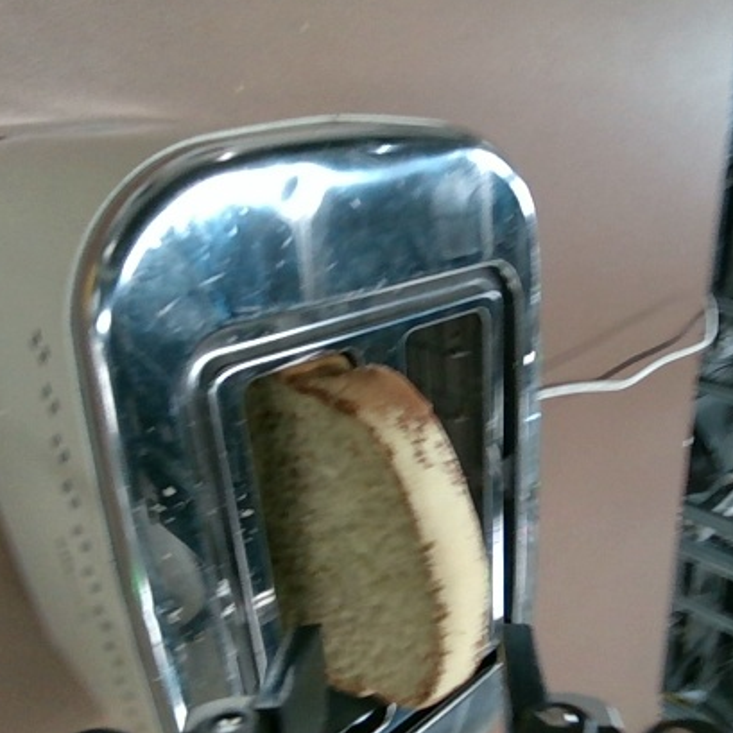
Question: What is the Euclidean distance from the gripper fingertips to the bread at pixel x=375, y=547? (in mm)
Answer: The bread at pixel x=375, y=547 is located 28 mm from the end effector's fingertips.

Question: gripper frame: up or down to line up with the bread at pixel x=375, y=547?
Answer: To aim directly at the bread at pixel x=375, y=547, the end effector must shift, in its own frame, up.

